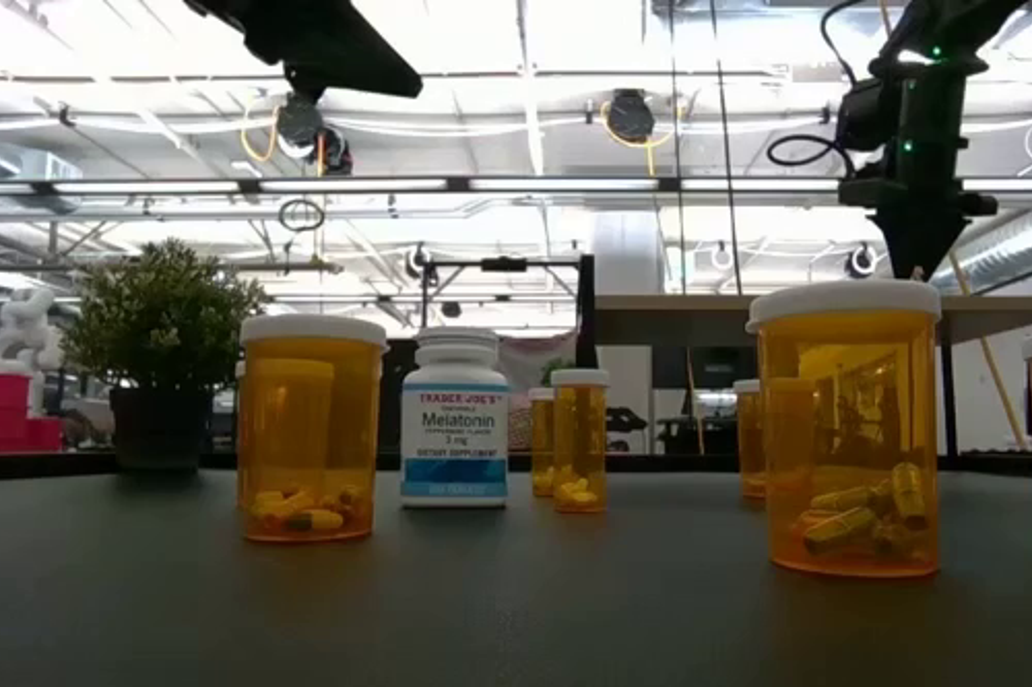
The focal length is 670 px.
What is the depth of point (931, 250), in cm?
69.6
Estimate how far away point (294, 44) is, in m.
0.371
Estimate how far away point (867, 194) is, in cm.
63.7
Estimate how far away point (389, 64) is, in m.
0.393
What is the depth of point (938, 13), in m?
0.635
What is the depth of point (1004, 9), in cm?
61.1
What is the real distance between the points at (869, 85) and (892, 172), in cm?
11.9
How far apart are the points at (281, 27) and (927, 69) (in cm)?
59.2
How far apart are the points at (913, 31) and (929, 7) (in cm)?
2.3
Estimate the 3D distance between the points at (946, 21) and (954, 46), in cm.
3.6
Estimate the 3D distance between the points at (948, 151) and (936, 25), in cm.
11.7
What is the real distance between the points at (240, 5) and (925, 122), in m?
0.610
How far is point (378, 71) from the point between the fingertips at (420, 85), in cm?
2.6
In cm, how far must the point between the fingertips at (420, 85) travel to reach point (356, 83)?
3.9
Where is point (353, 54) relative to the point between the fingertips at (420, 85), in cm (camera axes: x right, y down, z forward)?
-3.3, -0.8, -2.2
